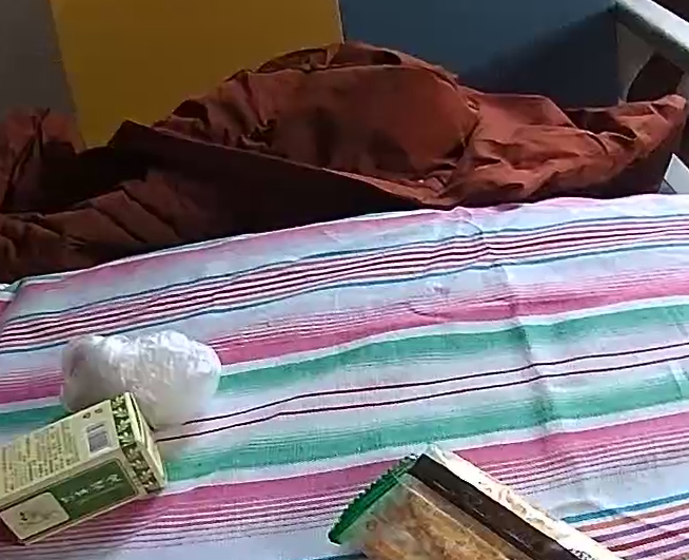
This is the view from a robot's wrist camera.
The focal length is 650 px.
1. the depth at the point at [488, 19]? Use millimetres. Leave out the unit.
805
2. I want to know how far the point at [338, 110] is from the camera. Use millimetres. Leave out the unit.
472
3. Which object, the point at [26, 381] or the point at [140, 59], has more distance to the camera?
point at [140, 59]
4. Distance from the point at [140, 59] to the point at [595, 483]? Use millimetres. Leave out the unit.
800
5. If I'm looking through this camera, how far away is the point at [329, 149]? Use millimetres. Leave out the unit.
471
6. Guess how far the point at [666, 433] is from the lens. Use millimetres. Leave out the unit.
237
